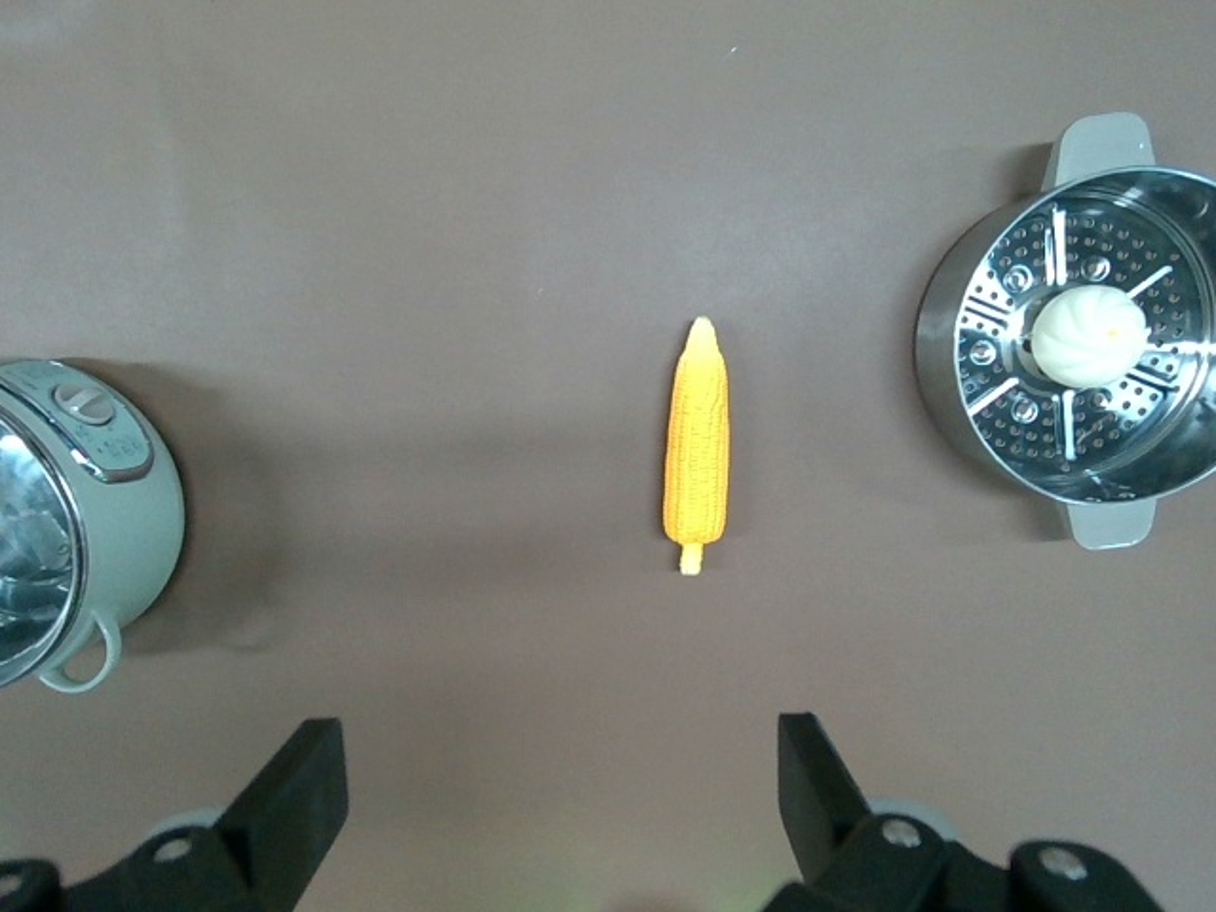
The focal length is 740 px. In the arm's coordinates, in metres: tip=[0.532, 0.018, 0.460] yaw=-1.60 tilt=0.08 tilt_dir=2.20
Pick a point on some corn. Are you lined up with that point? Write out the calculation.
Corn: at (698, 426)
Spot straight below the gripper: (627, 441)
Gap right in the image: about 0.057 m
Gap up in the image: about 0.017 m
Image right, in the arm's axes = (cos(yaw), sin(yaw)) = (cos(-1.60), sin(-1.60)) = (-0.029, -1.000)
Image up, in the arm's axes = (-sin(yaw), cos(yaw)) = (1.000, -0.029)
Move = gap right * image right + gap up * image up = 0.057 * (-0.029, -1.000) + 0.017 * (1.000, -0.029) = (0.015, -0.057) m
New position = tip + move = (0.532, 0.018) + (0.015, -0.057) = (0.547, -0.039) m
Distance to move = sqrt(0.015^2 + (-0.057)^2) = 0.059 m
Lined up (within 0.02 m)? 0.059 >= 0.02, so no
